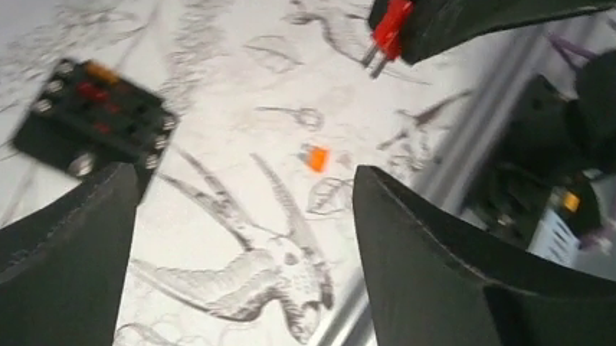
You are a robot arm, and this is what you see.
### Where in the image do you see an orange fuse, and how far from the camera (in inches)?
317,159, 16.7in

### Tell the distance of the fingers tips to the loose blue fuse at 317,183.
I don't see the loose blue fuse anywhere in the frame.

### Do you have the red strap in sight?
No

